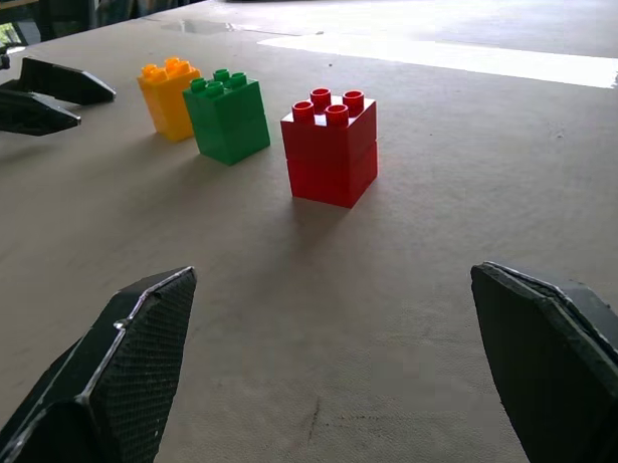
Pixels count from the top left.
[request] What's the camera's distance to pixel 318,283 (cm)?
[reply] 15
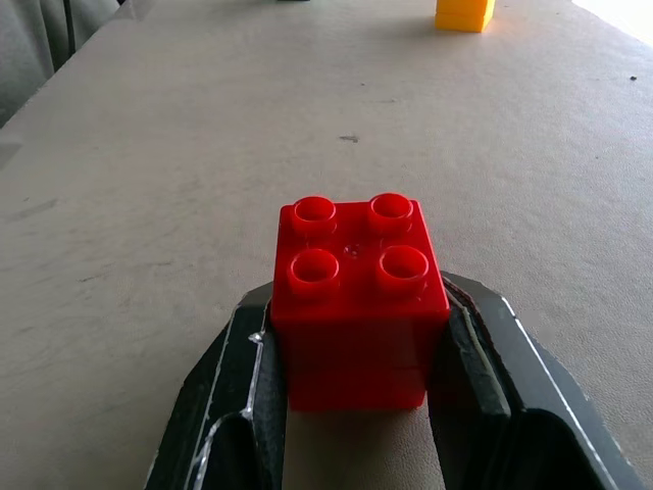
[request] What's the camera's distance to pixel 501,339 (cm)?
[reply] 6
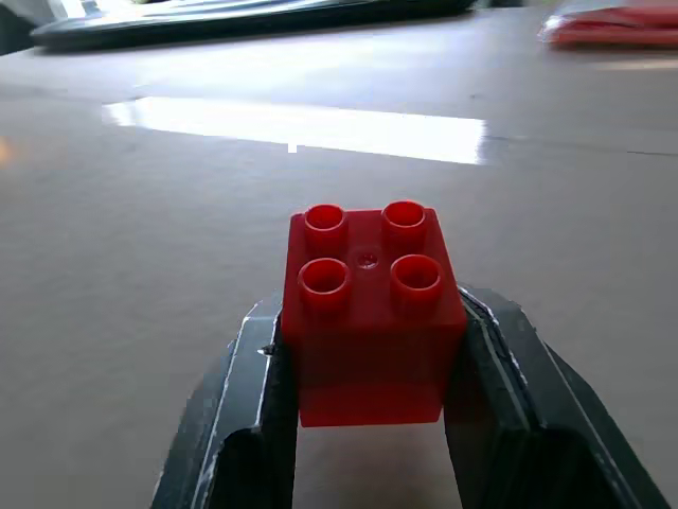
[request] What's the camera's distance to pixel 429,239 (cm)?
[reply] 8
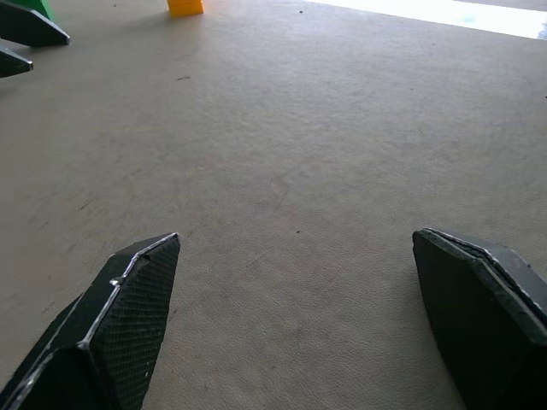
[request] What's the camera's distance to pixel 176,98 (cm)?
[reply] 20
